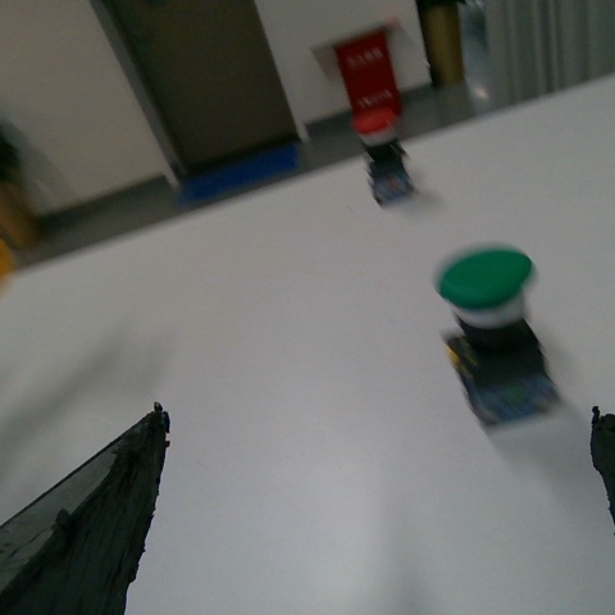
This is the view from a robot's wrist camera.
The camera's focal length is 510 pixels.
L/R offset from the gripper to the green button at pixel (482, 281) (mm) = right 52
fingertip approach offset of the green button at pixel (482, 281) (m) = 0.103
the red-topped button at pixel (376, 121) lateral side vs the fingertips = right
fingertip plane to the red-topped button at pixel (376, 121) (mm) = 393
